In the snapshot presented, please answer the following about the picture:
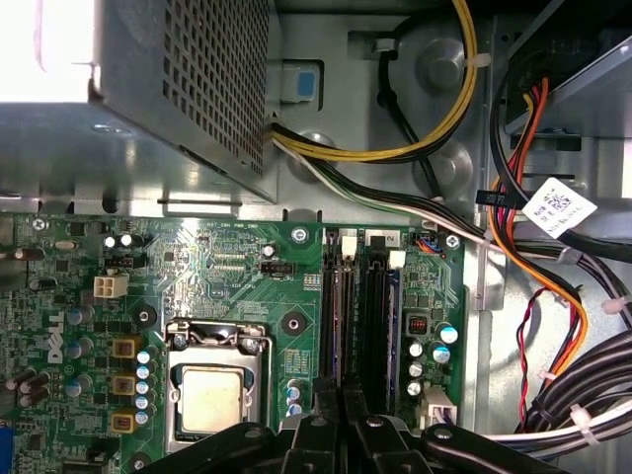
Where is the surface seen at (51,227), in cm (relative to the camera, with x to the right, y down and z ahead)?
(-13.3, -0.7, 19.7)

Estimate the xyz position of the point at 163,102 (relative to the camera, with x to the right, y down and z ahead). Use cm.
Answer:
(-2.7, -2.5, 6.9)

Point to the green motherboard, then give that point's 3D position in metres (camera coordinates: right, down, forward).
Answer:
(228, 268), at (-0.042, 0.013, 0.191)

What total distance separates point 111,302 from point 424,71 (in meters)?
0.194

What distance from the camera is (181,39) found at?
0.247ft

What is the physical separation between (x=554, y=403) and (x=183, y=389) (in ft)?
0.508

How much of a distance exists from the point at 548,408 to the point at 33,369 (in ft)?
0.758

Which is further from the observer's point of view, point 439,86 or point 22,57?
point 439,86

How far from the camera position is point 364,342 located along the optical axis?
0.181m

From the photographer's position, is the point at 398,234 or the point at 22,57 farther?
the point at 398,234

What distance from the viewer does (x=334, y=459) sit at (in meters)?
0.083

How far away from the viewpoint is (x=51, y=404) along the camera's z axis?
19.6 cm

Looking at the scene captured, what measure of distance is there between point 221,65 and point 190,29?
2.3 cm

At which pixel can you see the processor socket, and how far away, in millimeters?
(213, 395), 186 millimeters

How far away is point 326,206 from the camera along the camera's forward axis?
7.73 inches

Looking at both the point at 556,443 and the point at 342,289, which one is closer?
the point at 556,443

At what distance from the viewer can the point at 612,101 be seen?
0.460ft

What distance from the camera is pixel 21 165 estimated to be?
10.6cm

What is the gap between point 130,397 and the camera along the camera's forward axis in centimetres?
19.2

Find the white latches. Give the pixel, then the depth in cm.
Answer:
(397,259), 16.6 cm
